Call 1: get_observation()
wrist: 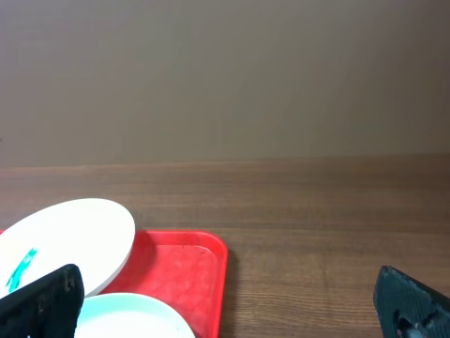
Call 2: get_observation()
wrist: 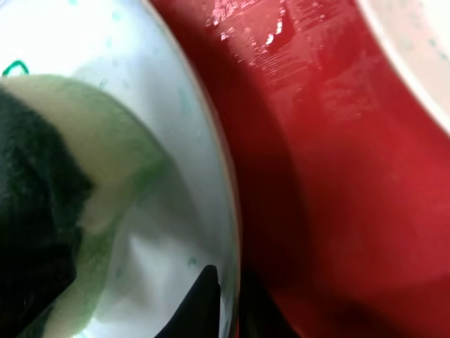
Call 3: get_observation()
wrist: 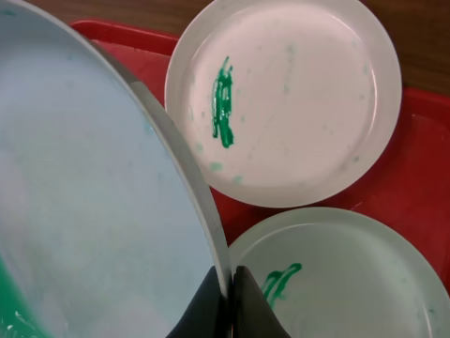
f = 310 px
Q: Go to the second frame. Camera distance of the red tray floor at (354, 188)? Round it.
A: I'd say 8 centimeters.
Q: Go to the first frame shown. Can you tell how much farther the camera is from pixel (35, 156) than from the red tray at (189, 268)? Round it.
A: The gap is 31 centimeters.
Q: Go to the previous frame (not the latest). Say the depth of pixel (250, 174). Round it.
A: 9 centimeters or so.
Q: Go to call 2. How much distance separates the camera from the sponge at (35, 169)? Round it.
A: Estimated at 9 centimeters.
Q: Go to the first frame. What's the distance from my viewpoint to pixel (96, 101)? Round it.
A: Around 60 centimeters.
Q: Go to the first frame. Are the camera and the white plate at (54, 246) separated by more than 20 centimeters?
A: Yep.
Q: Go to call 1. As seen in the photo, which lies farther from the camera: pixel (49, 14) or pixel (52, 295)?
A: It would be pixel (49, 14).
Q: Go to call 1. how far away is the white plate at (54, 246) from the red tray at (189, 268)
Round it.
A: Just about 19 centimeters.
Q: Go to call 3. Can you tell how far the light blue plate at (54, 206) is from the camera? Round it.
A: It's 14 centimeters away.
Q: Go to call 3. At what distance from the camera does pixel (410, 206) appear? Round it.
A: 24 centimeters, roughly.
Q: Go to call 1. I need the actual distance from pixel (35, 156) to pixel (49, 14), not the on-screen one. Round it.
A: Just about 30 centimeters.
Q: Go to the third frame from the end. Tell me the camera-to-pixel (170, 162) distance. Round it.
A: Looks like 64 centimeters.
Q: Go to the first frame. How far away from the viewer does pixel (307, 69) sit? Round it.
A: Roughly 54 centimeters.
